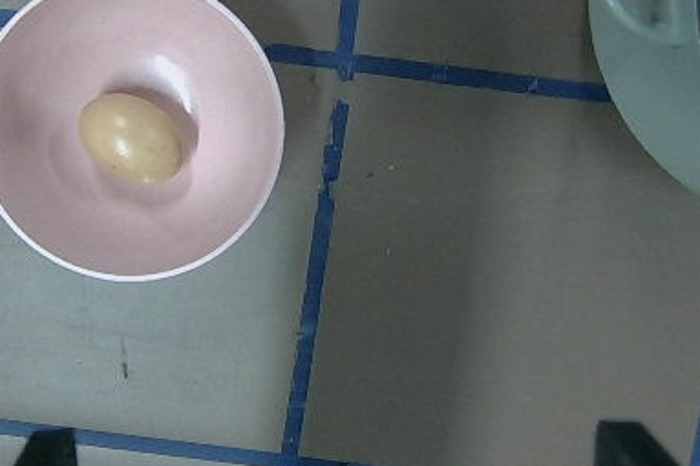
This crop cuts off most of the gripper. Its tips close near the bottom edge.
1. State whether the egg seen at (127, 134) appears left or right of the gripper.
left
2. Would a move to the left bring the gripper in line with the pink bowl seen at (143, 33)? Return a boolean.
true
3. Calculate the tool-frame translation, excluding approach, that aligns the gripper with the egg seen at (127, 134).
left: 3.4 in, up: 1.3 in
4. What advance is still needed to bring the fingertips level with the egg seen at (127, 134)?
11.0 in
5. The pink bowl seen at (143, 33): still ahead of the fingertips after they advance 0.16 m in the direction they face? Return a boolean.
true
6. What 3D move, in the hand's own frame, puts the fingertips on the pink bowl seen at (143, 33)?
left: 3.1 in, up: 3.3 in, forward: 11.8 in
